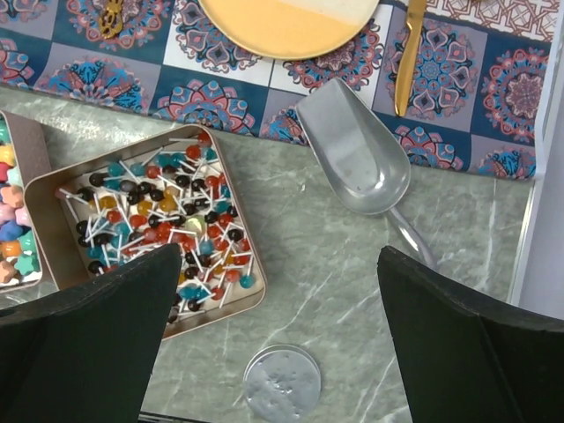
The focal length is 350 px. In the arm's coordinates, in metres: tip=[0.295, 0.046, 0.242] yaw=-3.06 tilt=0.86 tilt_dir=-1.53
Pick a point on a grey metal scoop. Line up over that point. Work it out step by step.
Grey metal scoop: pixel (363, 160)
Spot straight below the gripper: (276, 224)
Gap right in the image ≈ 0.095 m
Gap up in the image ≈ 0.069 m
Image right, in the arm's axes = (cos(yaw), sin(yaw)) = (cos(-3.06), sin(-3.06)) = (-0.997, -0.082)
Image up, in the arm's axes = (-sin(yaw), cos(yaw)) = (0.082, -0.997)
Move = gap right * image right + gap up * image up = 0.095 * (-0.997, -0.082) + 0.069 * (0.082, -0.997) = (-0.089, -0.077) m
New position = tip + move = (0.295, 0.046) + (-0.089, -0.077) = (0.206, -0.031) m
Length of the move = sqrt((-0.089)^2 + (-0.077)^2) = 0.118 m
Lined up already (within 0.02 m)? 0.118 >= 0.02, so no
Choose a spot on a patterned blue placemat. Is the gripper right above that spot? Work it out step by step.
Patterned blue placemat: pixel (171, 68)
Spot straight below the gripper: (276, 224)
Gap right in the image ≈ -0.113 m
Gap up in the image ≈ 0.169 m
Image right, in the arm's axes = (cos(yaw), sin(yaw)) = (cos(-3.06), sin(-3.06)) = (-0.997, -0.082)
Image up, in the arm's axes = (-sin(yaw), cos(yaw)) = (0.082, -0.997)
Move = gap right * image right + gap up * image up = -0.113 * (-0.997, -0.082) + 0.169 * (0.082, -0.997) = (0.127, -0.159) m
New position = tip + move = (0.295, 0.046) + (0.127, -0.159) = (0.422, -0.113) m
Length of the move = sqrt(0.127^2 + (-0.159)^2) = 0.203 m
Lined up (within 0.02 m)? 0.203 >= 0.02, so no
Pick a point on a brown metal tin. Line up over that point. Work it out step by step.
Brown metal tin: pixel (51, 219)
Spot straight below the gripper: (276, 224)
Gap right in the image ≈ -0.224 m
Gap up in the image ≈ 0.007 m
Image right, in the arm's axes = (cos(yaw), sin(yaw)) = (cos(-3.06), sin(-3.06)) = (-0.997, -0.082)
Image up, in the arm's axes = (-sin(yaw), cos(yaw)) = (0.082, -0.997)
Move = gap right * image right + gap up * image up = -0.224 * (-0.997, -0.082) + 0.007 * (0.082, -0.997) = (0.224, 0.011) m
New position = tip + move = (0.295, 0.046) + (0.224, 0.011) = (0.519, 0.057) m
Length of the move = sqrt(0.224^2 + 0.011^2) = 0.224 m
Lined up already (within 0.02 m)? 0.224 >= 0.02, so no
